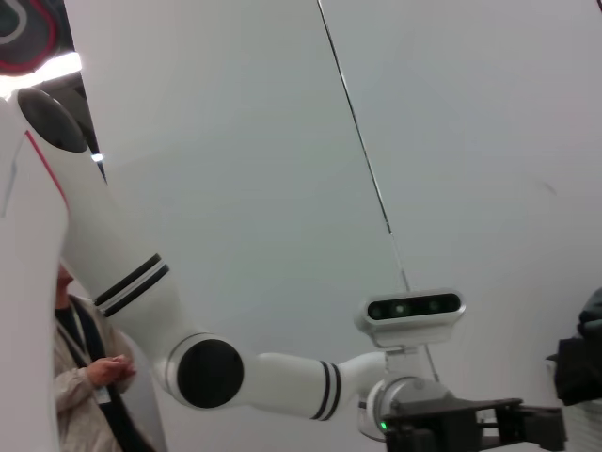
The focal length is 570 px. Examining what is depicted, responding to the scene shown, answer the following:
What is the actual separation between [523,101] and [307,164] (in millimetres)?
330

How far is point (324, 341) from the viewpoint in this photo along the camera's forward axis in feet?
2.674

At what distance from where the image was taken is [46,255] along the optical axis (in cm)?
36.8

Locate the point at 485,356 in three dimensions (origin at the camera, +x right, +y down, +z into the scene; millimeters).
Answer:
(247, 178, 793)

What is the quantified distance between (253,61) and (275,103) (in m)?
0.077

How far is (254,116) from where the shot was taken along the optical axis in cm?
88.0

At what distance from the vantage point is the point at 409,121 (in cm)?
85.7

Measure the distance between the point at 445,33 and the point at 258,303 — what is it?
19.56 inches

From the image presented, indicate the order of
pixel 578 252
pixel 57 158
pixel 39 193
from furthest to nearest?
1. pixel 578 252
2. pixel 57 158
3. pixel 39 193

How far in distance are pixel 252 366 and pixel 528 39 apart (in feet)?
2.150

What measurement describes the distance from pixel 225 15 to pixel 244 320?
0.482 m

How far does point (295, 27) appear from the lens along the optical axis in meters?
0.899

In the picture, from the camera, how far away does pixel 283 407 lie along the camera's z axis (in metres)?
0.518

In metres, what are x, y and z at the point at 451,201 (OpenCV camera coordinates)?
(0.209, -0.037, 0.829)

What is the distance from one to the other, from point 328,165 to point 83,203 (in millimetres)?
457

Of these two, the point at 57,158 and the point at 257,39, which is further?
the point at 257,39

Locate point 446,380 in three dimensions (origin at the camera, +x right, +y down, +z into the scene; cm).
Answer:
(19.3, 21.3, 79.6)

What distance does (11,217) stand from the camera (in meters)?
0.337

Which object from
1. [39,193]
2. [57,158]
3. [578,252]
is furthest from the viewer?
[578,252]

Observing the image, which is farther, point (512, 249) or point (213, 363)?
point (512, 249)

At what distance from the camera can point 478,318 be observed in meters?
0.800

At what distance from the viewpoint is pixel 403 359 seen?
1.745 ft
